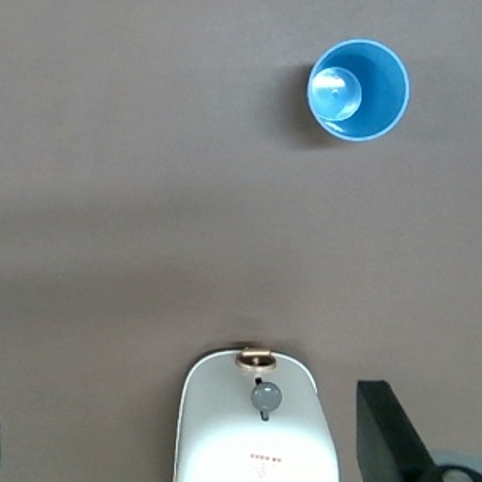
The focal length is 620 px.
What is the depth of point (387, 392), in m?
0.139
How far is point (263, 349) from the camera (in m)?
0.603
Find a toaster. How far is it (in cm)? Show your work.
Pixel: (257, 444)
Edges: (175, 448), (335, 448)
Span in the image = 335 - 175 = 160 px
Actual span: about 13.3 cm
Depth = focal length * actual span / span in the image = 620 * 13.3 / 160 = 51.5 cm
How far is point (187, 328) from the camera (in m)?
0.633
